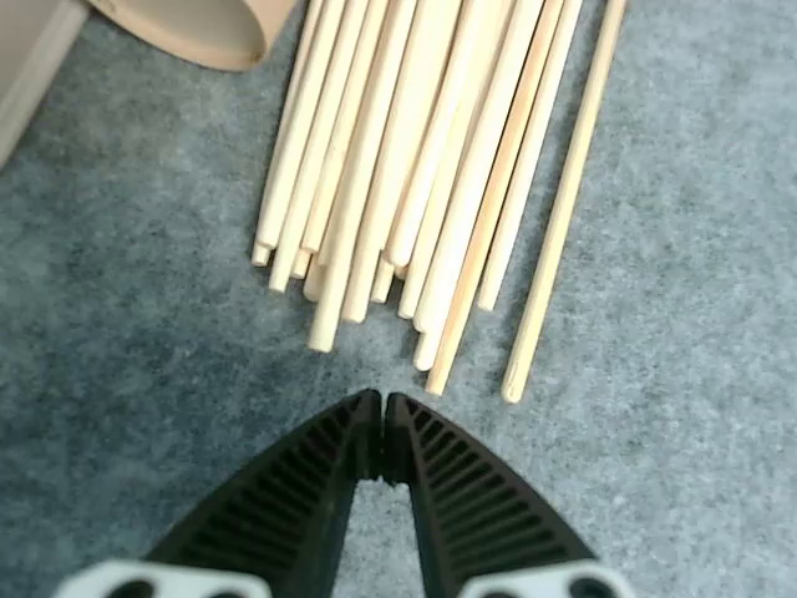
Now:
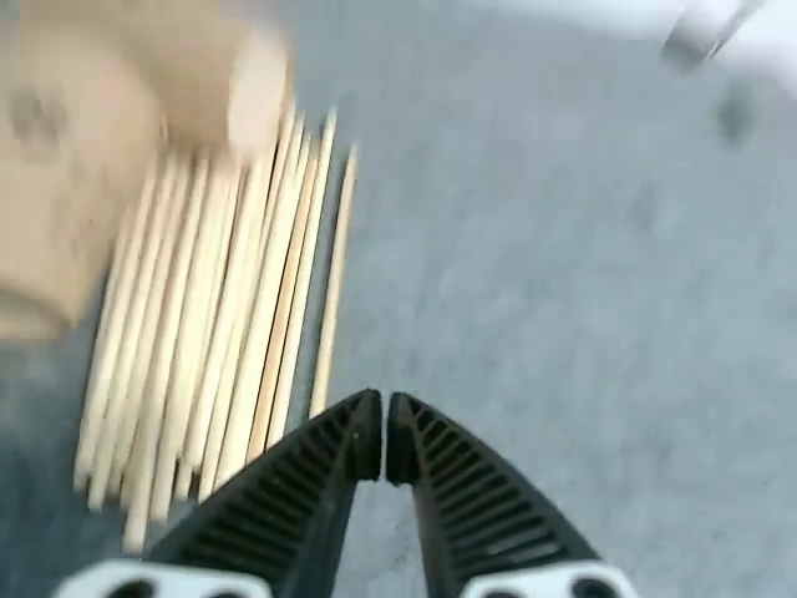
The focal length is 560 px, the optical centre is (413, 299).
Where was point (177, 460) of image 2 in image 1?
[380, 254]
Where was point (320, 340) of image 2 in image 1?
[567, 139]
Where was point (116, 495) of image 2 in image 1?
[301, 278]
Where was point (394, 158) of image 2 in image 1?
out of view
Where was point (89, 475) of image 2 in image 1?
[273, 252]
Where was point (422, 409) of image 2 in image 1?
on the gripper
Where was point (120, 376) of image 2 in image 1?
[318, 136]
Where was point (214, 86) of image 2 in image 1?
out of view
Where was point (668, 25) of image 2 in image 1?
out of view
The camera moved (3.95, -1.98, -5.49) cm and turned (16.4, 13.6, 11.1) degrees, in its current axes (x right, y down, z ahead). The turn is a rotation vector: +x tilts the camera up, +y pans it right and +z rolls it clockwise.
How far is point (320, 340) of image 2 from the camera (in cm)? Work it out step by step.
Same point in image 1: (567, 139)
Lens distortion: small
Without the rotation = (567, 139) rotated by (-16.4, -13.6, -11.1) degrees = (411, 293)
Shift in x = 411 - 320 = 91 px
Pixels from centre = 411 - 413 = -2 px
Depth = (focal length · move right - pixels from centre · move ahead) / shift = (560 · 3.95 - (-2) · (-5.49)) / 91 = (2212 - 10.98) / 91 = 2201.02 / 91 = 24.2 cm
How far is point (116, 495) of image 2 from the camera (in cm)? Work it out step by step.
Same point in image 1: (301, 278)
Lens distortion: small
Without the rotation = (301, 278) rotated by (-16.4, -13.6, -11.1) degrees = (160, 485)
Shift in x = 160 - 116 = 44 px
Pixels from centre = 160 - 413 = -253 px
Depth = (focal length · move right - pixels from centre · move ahead) / shift = (560 · 3.95 - (-253) · (-5.49)) / 44 = (2212 - 1388.97) / 44 = 823.03 / 44 = 18.7 cm
